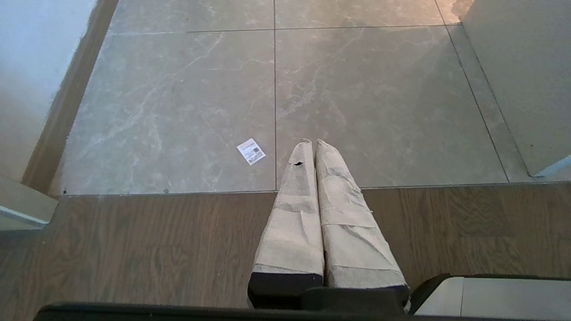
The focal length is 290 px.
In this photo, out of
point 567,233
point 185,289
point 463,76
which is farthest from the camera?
point 463,76

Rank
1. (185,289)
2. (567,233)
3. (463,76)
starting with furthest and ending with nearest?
1. (463,76)
2. (567,233)
3. (185,289)

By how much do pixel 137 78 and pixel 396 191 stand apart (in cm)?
88.5

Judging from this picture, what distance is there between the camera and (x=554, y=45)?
0.69 meters

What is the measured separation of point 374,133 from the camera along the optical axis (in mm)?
846

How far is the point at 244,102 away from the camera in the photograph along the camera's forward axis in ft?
2.98

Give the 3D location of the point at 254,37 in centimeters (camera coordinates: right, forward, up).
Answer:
(-11.2, 104.9, 46.3)

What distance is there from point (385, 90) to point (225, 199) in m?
0.60

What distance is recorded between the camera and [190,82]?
3.119 ft

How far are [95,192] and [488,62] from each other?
1.24 m

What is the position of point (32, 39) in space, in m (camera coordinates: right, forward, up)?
(-0.661, 0.756, 0.328)

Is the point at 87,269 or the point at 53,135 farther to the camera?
the point at 53,135

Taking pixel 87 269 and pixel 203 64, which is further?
pixel 203 64

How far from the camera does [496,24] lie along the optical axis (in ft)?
2.88

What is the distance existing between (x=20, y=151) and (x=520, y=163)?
4.316ft

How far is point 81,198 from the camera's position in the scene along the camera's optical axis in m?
0.76

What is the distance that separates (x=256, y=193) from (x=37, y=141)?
59.8cm

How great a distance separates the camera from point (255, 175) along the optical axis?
790mm

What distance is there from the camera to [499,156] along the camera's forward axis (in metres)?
0.81

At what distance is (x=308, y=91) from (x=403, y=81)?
313 mm

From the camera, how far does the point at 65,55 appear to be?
0.87m

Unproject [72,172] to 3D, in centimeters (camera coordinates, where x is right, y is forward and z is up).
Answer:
(-58.5, 79.5, -2.2)
